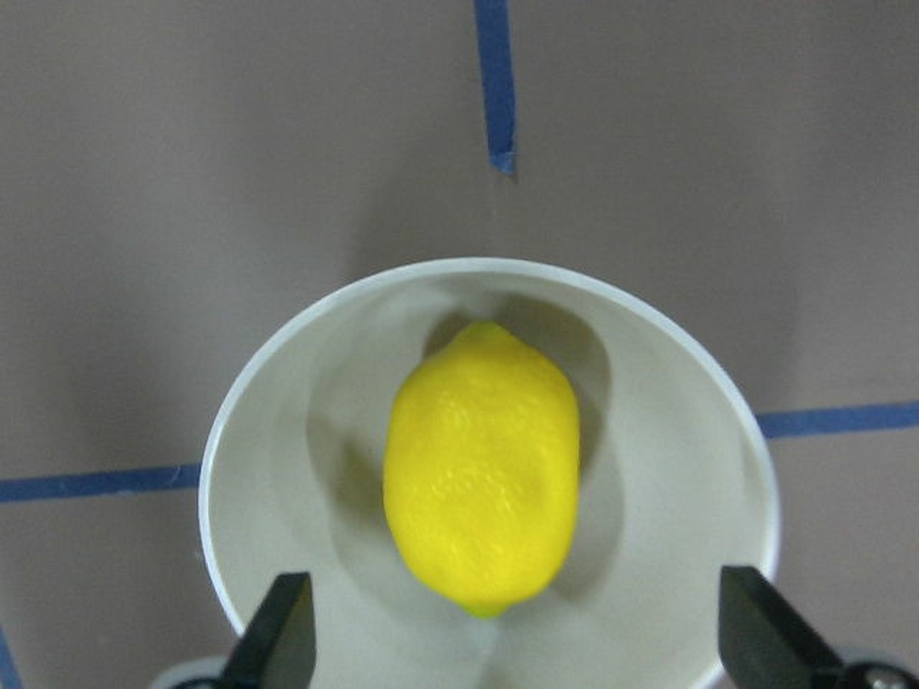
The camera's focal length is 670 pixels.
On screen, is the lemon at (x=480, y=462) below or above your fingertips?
The lemon at (x=480, y=462) appears above the fingertips in the picture.

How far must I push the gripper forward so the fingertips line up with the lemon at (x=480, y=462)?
Around 2.4 centimeters forward.

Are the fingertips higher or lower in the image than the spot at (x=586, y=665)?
In the image, the fingertips appear higher than the spot at (x=586, y=665).

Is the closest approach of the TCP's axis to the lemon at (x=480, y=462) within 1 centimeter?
No.

